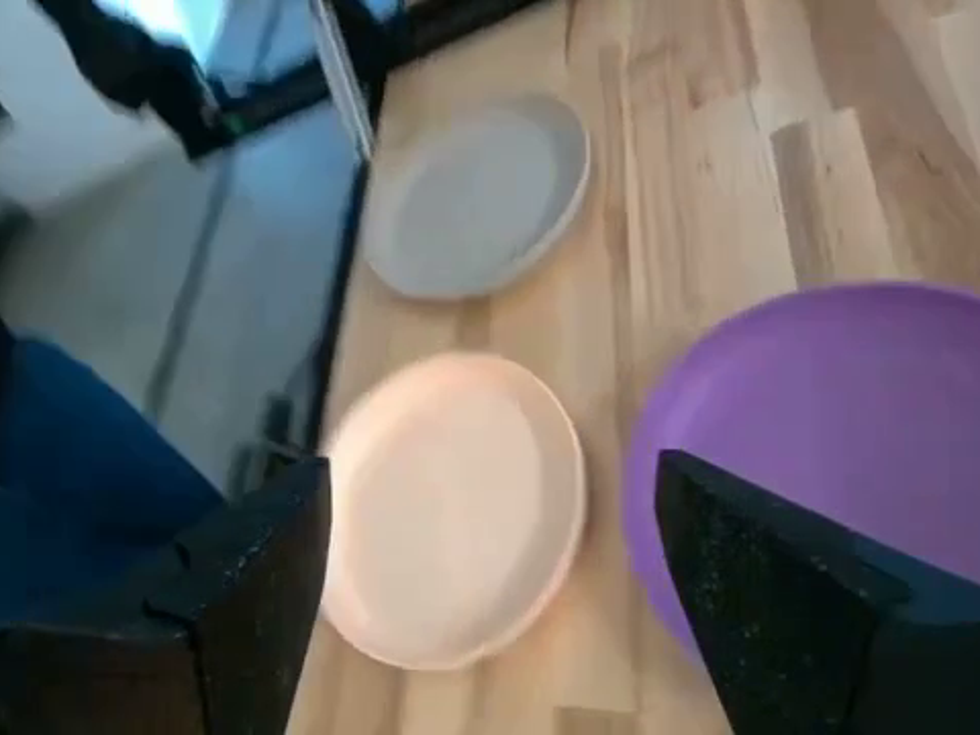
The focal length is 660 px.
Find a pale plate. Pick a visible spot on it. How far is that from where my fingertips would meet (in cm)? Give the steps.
Where the fingertips would meet: at (495, 482), depth ≈ 10.9 cm
Pale plate: at (452, 448), depth ≈ 41.9 cm
Forward = object depth - fingertip depth = 41.9 - 10.9 = 31.0 cm
Right of the fingertips ≈ 0.3 cm
Down from the fingertips ≈ 3.1 cm
Total distance = √(forward² + right² + down²) = √(31.0² + 0.3² + 3.1²) = 31.2 cm
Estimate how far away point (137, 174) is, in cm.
282.6
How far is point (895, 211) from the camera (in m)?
0.339
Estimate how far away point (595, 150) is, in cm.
46.9
